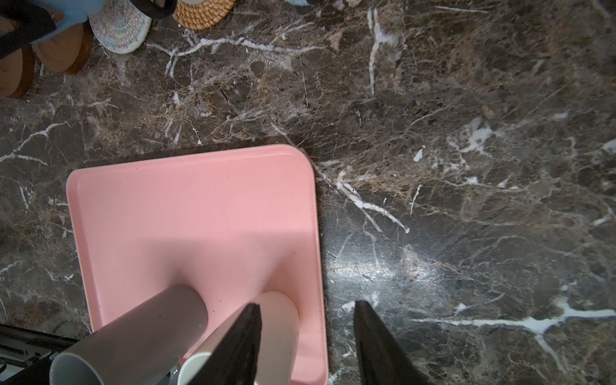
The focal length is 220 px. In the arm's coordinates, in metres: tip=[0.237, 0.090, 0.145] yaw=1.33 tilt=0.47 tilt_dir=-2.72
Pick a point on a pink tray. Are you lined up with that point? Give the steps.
Pink tray: at (206, 221)
Spot straight below the gripper: (344, 229)
Gap right in the image ≈ -0.171 m
Gap up in the image ≈ -0.003 m
Image right, in the arm's axes = (cos(yaw), sin(yaw)) = (cos(1.33), sin(1.33)) = (0.238, 0.971)
Image up, in the arm's axes = (-sin(yaw), cos(yaw)) = (-0.971, 0.238)
Move = gap right × image right + gap up × image up = -0.171 × (0.238, 0.971) + (-0.003) × (-0.971, 0.238) = (-0.038, -0.167) m
Goal = tip + move = (0.237, 0.090) + (-0.038, -0.167) = (0.199, -0.077) m
Length of the move = √((-0.038)² + (-0.167)²) = 0.171 m
Lined up (within 0.02 m)? 0.171 ≥ 0.02, so no
